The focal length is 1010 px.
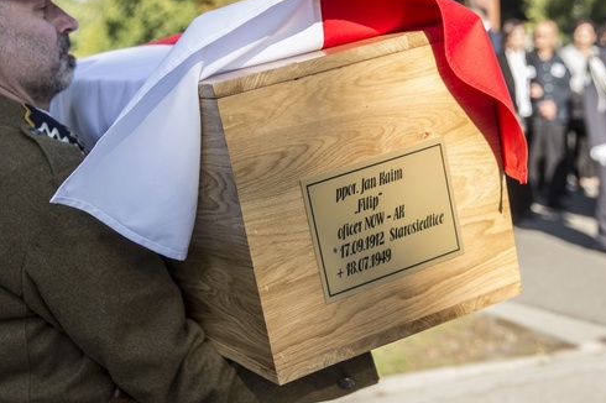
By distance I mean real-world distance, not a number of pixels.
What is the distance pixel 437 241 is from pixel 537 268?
22.9 feet

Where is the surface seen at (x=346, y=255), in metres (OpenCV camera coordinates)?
(0.08, 0.10, 1.96)

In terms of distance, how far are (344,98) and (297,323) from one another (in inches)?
17.3

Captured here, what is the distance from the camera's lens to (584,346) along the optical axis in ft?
21.4

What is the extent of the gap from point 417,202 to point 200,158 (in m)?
0.47

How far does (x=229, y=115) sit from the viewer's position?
179 centimetres

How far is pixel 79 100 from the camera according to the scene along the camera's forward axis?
275 cm

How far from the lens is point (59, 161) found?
2.01 meters

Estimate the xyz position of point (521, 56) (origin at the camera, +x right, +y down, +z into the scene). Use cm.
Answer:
(246, -164, 1149)

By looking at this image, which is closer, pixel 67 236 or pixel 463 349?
pixel 67 236

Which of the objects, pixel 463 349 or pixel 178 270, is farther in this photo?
pixel 463 349

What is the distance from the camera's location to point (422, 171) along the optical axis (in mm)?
2075

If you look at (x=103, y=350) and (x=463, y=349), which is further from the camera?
(x=463, y=349)

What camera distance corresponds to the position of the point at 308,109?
190 centimetres

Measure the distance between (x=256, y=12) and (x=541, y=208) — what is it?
1052 cm

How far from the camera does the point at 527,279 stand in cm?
849

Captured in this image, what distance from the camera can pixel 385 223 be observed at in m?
2.01

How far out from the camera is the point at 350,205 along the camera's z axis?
1.96 metres

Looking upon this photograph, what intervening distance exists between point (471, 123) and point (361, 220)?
36 centimetres

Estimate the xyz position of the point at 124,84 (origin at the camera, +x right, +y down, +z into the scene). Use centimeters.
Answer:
(-44, -29, 250)

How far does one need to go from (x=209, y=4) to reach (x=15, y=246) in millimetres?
57287
